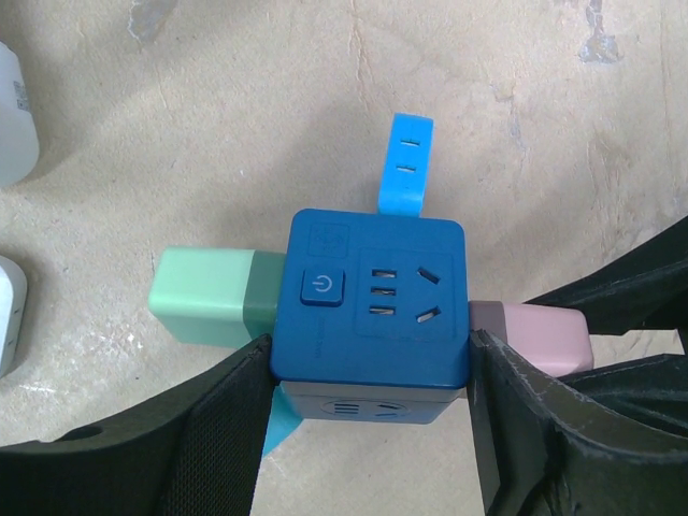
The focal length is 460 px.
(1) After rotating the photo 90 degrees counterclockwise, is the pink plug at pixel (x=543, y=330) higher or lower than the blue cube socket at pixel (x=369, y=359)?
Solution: Higher
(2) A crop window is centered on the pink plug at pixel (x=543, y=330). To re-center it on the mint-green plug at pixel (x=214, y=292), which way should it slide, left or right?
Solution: Left
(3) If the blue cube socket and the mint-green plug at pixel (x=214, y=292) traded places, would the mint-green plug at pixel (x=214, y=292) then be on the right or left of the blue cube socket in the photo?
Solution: Right
